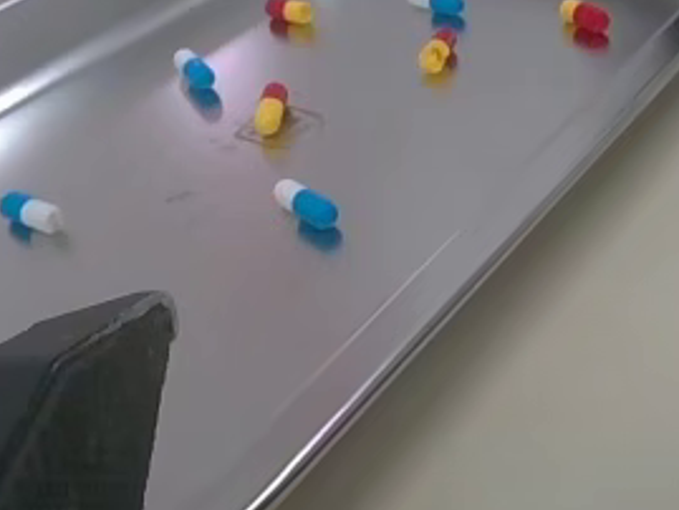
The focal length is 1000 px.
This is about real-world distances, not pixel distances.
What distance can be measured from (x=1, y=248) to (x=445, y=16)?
0.512 ft

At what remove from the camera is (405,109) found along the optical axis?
0.917 feet

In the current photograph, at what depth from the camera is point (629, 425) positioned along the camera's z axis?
7.01 inches

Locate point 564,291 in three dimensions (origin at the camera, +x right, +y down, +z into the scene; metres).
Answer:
(0.048, 0.008, 0.208)

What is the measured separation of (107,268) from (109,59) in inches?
4.55

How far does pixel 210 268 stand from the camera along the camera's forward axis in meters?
0.236

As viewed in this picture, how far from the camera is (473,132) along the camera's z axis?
0.265 meters

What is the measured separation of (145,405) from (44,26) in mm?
263

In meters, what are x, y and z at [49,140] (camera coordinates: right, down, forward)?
(-0.083, -0.033, 0.295)

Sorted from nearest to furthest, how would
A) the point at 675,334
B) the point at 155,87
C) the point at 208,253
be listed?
the point at 675,334 → the point at 208,253 → the point at 155,87

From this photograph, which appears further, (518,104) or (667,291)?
(518,104)

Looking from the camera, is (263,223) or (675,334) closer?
(675,334)

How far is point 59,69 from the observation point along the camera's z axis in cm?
33.1

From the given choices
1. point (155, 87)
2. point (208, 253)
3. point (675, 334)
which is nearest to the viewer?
point (675, 334)

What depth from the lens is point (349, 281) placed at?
22.4 centimetres

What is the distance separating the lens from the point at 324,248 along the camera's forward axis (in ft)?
0.770

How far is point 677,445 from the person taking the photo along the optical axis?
173 mm

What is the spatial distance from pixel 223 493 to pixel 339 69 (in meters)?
0.178

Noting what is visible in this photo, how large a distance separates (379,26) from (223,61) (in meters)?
0.052

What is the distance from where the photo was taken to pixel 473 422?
18.4 centimetres

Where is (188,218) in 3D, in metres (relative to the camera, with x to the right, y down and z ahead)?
(-0.037, -0.009, 0.253)

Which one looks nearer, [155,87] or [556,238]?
[556,238]

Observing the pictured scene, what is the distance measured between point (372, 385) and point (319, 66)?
16.2 centimetres
